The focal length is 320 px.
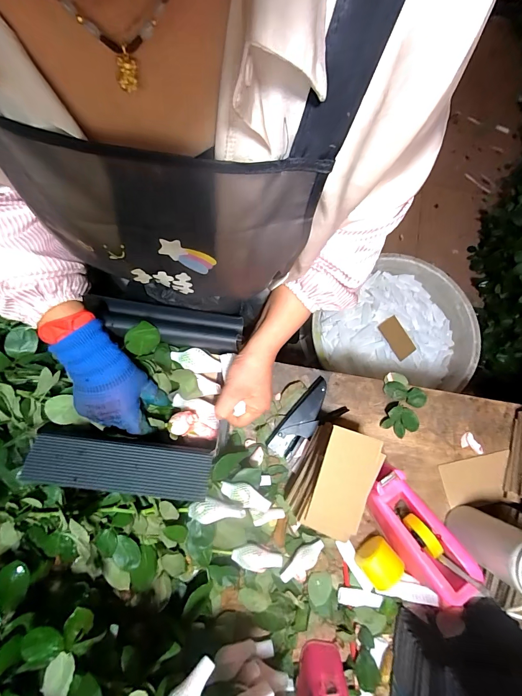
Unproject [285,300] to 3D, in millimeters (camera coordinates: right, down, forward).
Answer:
(32, -61, 411)

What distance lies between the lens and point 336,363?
1.042m

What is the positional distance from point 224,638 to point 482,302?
5.187 feet

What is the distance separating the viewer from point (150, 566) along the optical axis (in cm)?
50.0

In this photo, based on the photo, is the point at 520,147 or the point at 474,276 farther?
the point at 520,147

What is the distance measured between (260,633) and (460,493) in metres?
0.399

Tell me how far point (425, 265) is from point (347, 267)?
35.63 inches

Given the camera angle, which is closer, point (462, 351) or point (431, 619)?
point (431, 619)

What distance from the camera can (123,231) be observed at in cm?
25.7

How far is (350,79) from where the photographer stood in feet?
0.576

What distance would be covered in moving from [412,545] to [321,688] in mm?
226

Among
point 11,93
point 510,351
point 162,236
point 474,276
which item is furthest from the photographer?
point 474,276

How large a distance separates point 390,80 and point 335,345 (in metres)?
0.912

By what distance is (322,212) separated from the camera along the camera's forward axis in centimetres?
26.3

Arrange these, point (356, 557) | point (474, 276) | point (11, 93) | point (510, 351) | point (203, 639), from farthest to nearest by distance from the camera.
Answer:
point (474, 276), point (510, 351), point (356, 557), point (203, 639), point (11, 93)

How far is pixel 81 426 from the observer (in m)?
0.457

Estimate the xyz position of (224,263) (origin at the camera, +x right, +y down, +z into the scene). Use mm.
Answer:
(-32, -75, 285)

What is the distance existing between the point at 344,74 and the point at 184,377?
1.230 ft

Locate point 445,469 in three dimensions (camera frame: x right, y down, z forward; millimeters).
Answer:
(323, 213, 563)

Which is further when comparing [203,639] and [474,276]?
[474,276]

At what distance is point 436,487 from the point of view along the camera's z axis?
0.554 meters

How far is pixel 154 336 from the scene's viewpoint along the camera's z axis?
43.2 centimetres

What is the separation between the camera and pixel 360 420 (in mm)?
578
